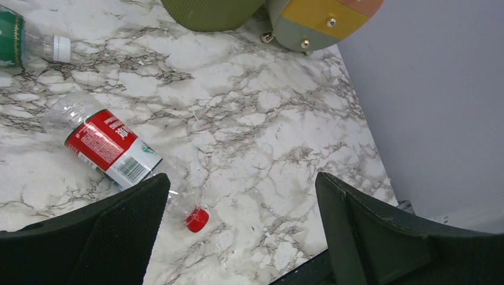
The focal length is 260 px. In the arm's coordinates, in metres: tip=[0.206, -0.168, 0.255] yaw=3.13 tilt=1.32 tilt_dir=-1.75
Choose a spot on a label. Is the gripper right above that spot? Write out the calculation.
Label: at (104, 142)
Spot straight below the gripper: (143, 220)
Offset right in the picture ≈ -0.067 m
Offset up in the picture ≈ 0.075 m
Picture right, in the arm's axes = (cos(yaw), sin(yaw)) = (cos(3.13), sin(3.13)) = (-1.000, 0.012)
Picture up, in the arm's axes = (-sin(yaw), cos(yaw)) = (-0.012, -1.000)
Move = offset right × picture right + offset up × picture up = -0.067 × (-1.000, 0.012) + 0.075 × (-0.012, -1.000) = (0.066, -0.076) m
New position = tip + move = (0.206, -0.168) + (0.066, -0.076) = (0.272, -0.244) m
Distance to move = √(0.066² + (-0.076)²) = 0.101 m
Lined up (within 0.02 m)? 0.101 ≥ 0.02, so no
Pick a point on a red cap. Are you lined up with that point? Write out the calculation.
Red cap: at (197, 221)
Spot straight below the gripper: (143, 220)
Offset right in the picture ≈ 0.059 m
Offset up in the picture ≈ -0.001 m
Picture right, in the arm's axes = (cos(yaw), sin(yaw)) = (cos(3.13), sin(3.13)) = (-1.000, 0.012)
Picture up, in the arm's axes = (-sin(yaw), cos(yaw)) = (-0.012, -1.000)
Move = offset right × picture right + offset up × picture up = 0.059 × (-1.000, 0.012) + (-0.001) × (-0.012, -1.000) = (-0.059, 0.002) m
New position = tip + move = (0.206, -0.168) + (-0.059, 0.002) = (0.147, -0.166) m
Distance to move = √((-0.059)² + 0.002²) = 0.059 m
Lined up (within 0.02 m)? 0.059 ≥ 0.02, so no
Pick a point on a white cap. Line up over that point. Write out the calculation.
White cap: at (62, 56)
Spot straight below the gripper: (143, 220)
Offset right in the picture ≈ -0.132 m
Offset up in the picture ≈ 0.183 m
Picture right, in the arm's axes = (cos(yaw), sin(yaw)) = (cos(3.13), sin(3.13)) = (-1.000, 0.012)
Picture up, in the arm's axes = (-sin(yaw), cos(yaw)) = (-0.012, -1.000)
Move = offset right × picture right + offset up × picture up = -0.132 × (-1.000, 0.012) + 0.183 × (-0.012, -1.000) = (0.130, -0.185) m
New position = tip + move = (0.206, -0.168) + (0.130, -0.185) = (0.336, -0.353) m
Distance to move = √(0.130² + (-0.185)²) = 0.226 m
Lined up already (within 0.02 m)? 0.226 ≥ 0.02, so no
